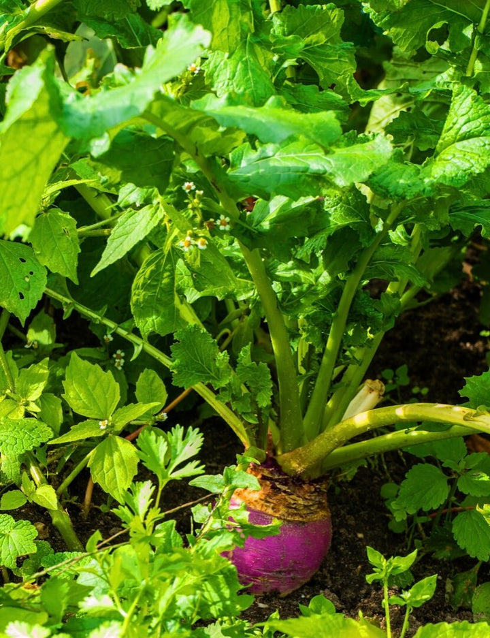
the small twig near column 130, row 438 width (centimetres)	0.5
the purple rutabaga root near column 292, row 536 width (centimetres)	10.0
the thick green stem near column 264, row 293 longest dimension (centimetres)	32.6
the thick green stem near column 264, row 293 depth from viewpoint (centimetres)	103.4
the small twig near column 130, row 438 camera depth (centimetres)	121.6
